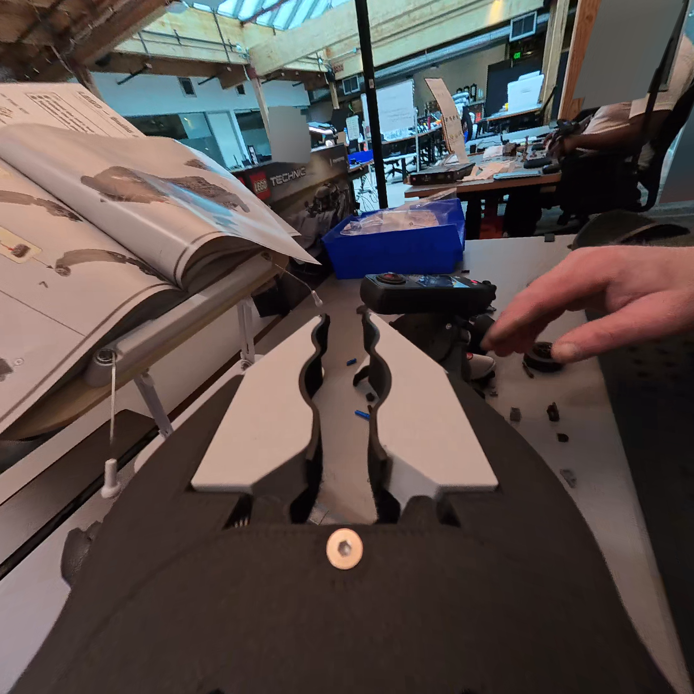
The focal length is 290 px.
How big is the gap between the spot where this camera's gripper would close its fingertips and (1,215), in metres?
0.262

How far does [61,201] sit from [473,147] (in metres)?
3.016

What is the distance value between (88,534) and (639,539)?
377 millimetres

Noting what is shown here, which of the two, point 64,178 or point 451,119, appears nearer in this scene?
point 64,178

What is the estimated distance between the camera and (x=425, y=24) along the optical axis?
4984mm

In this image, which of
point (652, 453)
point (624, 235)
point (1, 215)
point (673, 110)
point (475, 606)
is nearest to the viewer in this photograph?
point (475, 606)

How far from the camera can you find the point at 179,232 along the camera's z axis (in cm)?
23.4

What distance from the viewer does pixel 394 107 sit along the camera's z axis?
4785mm

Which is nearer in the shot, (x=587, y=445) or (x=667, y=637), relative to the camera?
(x=667, y=637)

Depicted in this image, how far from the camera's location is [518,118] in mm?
4808

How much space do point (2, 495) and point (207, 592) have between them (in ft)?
1.733

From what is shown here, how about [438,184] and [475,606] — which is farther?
[438,184]

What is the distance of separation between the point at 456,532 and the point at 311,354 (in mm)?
68

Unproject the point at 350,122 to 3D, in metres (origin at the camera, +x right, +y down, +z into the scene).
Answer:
(0.057, -3.723, 4.833)

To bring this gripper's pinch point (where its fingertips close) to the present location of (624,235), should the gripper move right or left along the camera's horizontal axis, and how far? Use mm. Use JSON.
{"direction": "right", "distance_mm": 364}

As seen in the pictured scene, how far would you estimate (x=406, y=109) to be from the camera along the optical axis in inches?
185.88

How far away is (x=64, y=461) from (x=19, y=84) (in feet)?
1.420

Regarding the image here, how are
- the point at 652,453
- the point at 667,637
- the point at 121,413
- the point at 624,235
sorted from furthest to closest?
the point at 121,413 > the point at 624,235 > the point at 652,453 > the point at 667,637

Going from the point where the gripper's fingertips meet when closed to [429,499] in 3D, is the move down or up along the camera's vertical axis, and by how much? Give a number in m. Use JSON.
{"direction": "down", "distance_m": 0.047}

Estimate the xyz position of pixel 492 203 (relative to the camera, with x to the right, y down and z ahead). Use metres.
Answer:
(1.114, -1.101, 2.230)

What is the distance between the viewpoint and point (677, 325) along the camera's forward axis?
0.599ft

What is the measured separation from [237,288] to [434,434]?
0.277 meters

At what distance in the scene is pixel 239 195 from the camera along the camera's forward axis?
40.0 centimetres

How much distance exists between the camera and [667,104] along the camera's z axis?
4.189 feet

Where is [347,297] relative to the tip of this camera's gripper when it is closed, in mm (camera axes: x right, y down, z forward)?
(0, -88, 459)

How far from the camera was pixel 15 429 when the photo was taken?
0.179m

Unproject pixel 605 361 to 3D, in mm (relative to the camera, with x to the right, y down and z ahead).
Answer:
(293, 16, 330)
